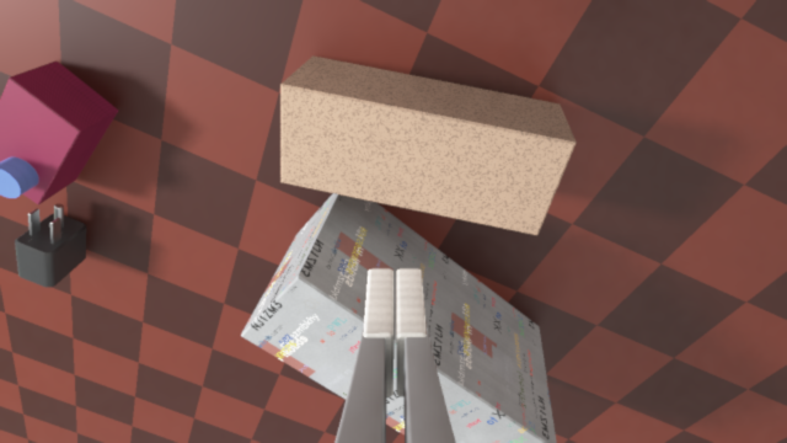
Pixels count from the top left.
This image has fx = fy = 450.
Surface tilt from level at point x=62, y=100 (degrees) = 90
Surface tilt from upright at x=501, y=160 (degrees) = 90
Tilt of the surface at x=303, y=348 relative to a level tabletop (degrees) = 0
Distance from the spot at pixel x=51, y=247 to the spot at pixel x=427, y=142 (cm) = 24
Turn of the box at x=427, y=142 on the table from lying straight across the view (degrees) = 8
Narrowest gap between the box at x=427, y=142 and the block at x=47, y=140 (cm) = 10
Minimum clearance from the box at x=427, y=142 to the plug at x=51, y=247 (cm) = 16
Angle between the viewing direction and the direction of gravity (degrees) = 35
